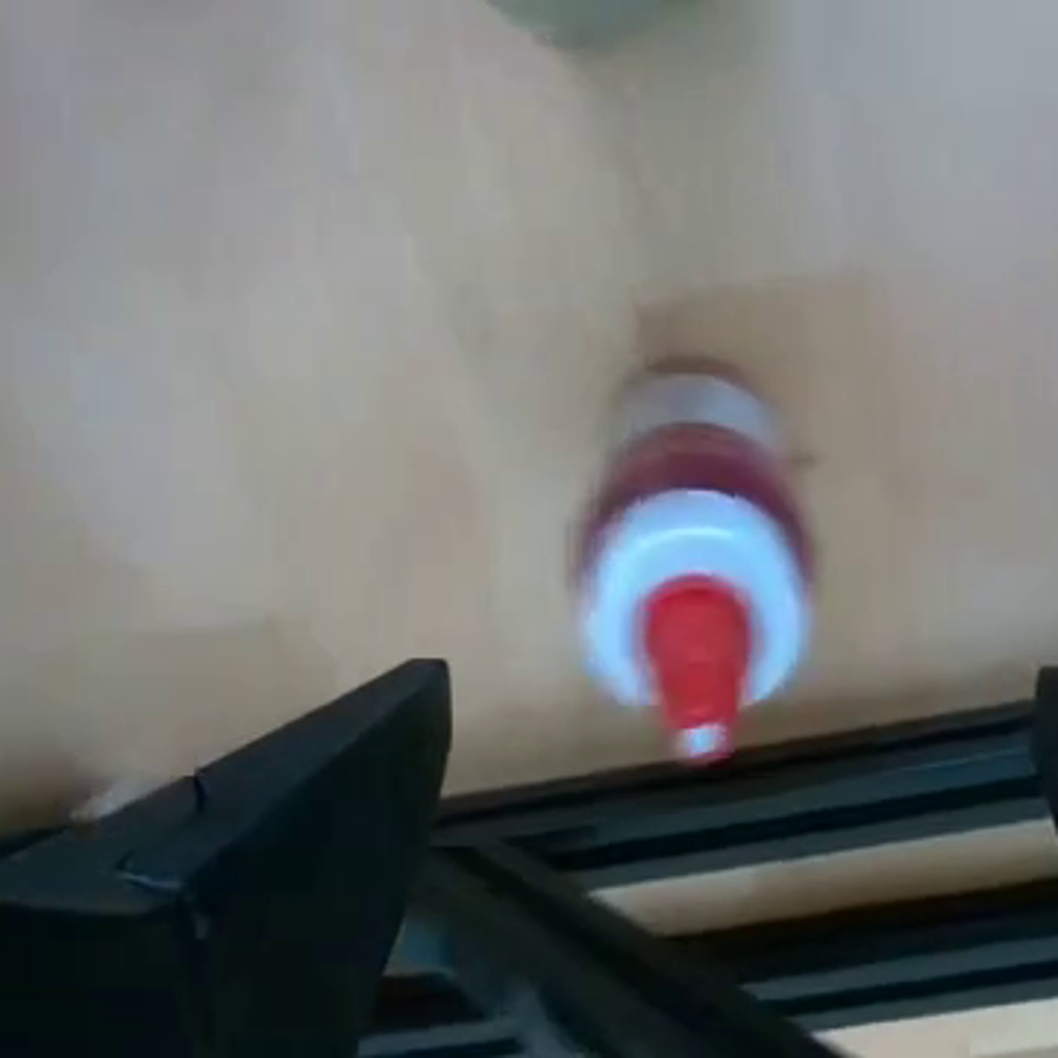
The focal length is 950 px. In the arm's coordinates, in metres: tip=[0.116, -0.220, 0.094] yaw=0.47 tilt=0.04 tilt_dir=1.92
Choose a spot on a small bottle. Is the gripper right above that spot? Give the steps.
Small bottle: at (695, 542)
Spot straight below the gripper: (737, 704)
Error right in the picture ≈ -0.004 m
Error up in the picture ≈ 0.016 m
Picture right, in the arm's axes = (cos(yaw), sin(yaw)) = (cos(0.47), sin(0.47)) = (0.892, 0.453)
Picture up, in the arm's axes = (-sin(yaw), cos(yaw)) = (-0.453, 0.892)
Move = error right * picture right + error up * picture up = -0.004 * (0.892, 0.453) + 0.016 * (-0.453, 0.892) = (-0.011, 0.012) m
Target = tip + move = (0.116, -0.220) + (-0.011, 0.012) = (0.105, -0.208) m
Distance to move = sqrt((-0.011)^2 + 0.012^2) = 0.016 m
Lined up (within 0.02 m)? 0.016 < 0.02, so yes
